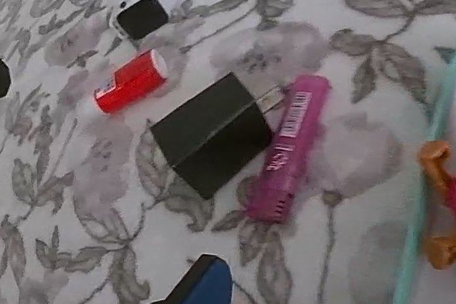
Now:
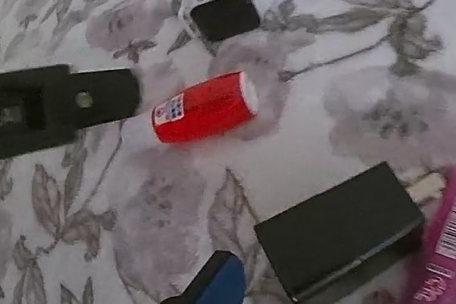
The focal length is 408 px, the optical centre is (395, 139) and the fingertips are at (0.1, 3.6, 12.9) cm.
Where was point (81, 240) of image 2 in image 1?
[50, 200]
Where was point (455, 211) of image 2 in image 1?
[294, 105]
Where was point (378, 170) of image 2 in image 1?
[226, 79]
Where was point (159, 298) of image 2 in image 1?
[104, 221]
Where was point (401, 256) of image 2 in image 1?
[262, 148]
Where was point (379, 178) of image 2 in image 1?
[226, 83]
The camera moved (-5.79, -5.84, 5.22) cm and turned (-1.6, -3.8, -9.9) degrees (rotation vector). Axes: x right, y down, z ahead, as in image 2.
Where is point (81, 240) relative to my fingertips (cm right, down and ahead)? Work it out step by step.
In image 1: (50, 200)
Lens distortion: too large to triangulate
Depth ≈ 16.7 cm
Right of the camera ≈ -17.0 cm
Down from the camera ≈ 5.5 cm
Offset = (right, down, depth) − fingertips = (-17.0, 5.5, 16.7) − (0.1, 3.6, 12.9) = (-17.1, 1.9, 3.8) cm
Would closing now pinch that exact spot? no
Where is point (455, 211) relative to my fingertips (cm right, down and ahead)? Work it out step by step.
In image 1: (294, 105)
Lens distortion: small
Corrected for the turn = (294, 105) rotated by (1.6, 3.8, 9.9) degrees = (330, 80)
Shift in y = 80 − 211 = -131 px
Pixels from centre = 80 − 139 = -59 px
Depth = (focal length × move down − pixels from centre × move ahead) / shift = (408 × (-5.84) − (-59) × 5.22) / (-131) = (-2382.72 − (-307.98)) / (-131) = -2074.74 / (-131) = 15.8 cm
Right of the camera = (x − centre x) × depth / focal length = (455 − 395) × 15.8 / 408 = 2.3 cm
Down from the camera = (y − centre y) × depth / focal length = (211 − 139) × 15.8 / 408 = 2.8 cm
Offset = (right, down, depth) − fingertips = (2.3, 2.8, 15.8) − (0.1, 3.6, 12.9) = (2.2, -0.8, 2.9) cm
Would closing now pinch that exact spot? no
